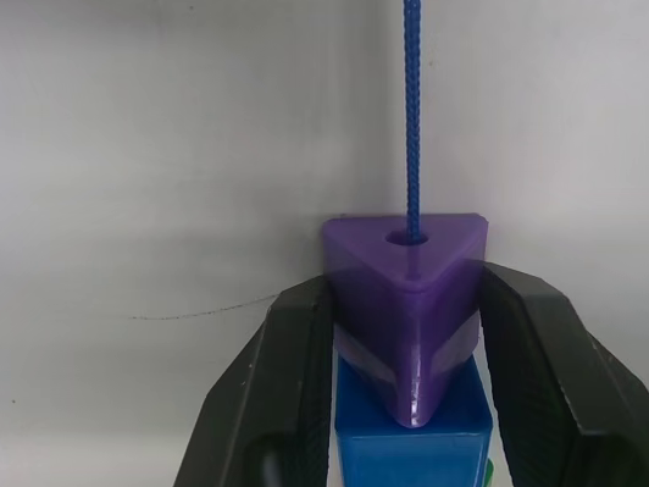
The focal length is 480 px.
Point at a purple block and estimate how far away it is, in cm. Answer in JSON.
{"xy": [406, 302], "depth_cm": 7.4}
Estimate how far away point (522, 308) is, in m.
0.073
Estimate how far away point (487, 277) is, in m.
0.087
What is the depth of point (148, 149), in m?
0.089
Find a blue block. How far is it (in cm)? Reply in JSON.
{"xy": [411, 466], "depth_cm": 9.2}
